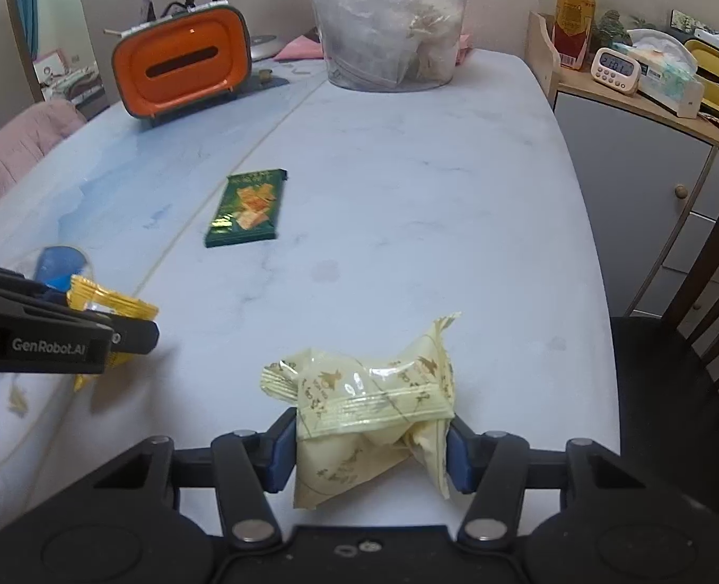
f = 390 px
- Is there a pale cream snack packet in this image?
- yes
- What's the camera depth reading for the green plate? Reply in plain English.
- I don't see a green plate.
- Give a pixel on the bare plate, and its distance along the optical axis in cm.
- The camera can't see the bare plate from here.
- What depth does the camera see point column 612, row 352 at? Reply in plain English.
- 19.1 centimeters or so.
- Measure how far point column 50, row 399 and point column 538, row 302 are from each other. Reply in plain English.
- Somewhere around 31.4 centimeters.
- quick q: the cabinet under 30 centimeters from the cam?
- no
